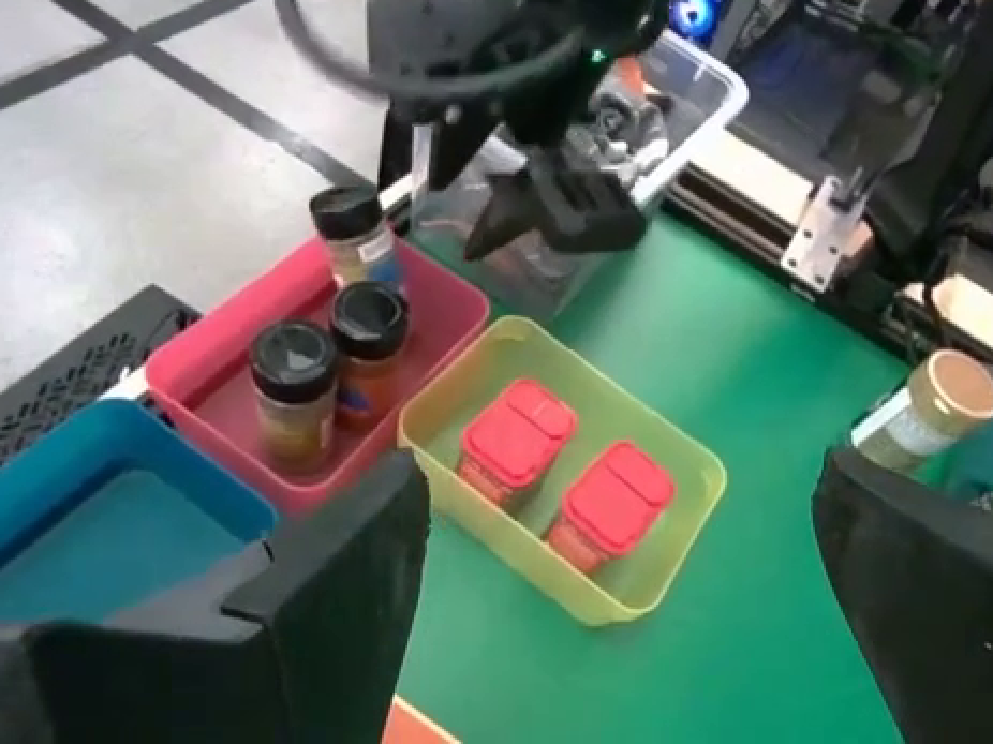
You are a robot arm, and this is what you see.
Along where the gripper points, the separation between its tips and the teal tray at (78, 517) is 23.6 centimeters.
The tool-frame vertical offset from the gripper line to the teal tray at (78, 517) comes out to 15.8 centimeters down.
The distance from the fingertips to the yellow tray at (689, 455) is 36.6 centimeters.
